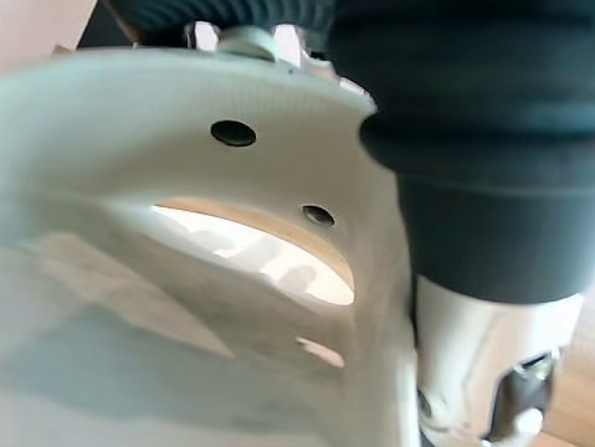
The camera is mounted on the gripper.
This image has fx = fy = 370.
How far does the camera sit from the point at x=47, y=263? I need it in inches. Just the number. 5.4
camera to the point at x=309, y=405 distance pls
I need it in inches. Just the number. 4.1
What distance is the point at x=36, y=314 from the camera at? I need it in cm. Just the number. 12.1
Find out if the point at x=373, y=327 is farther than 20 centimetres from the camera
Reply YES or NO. NO
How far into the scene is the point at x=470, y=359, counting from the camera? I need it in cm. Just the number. 7.7
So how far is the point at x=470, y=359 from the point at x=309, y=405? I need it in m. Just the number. 0.048
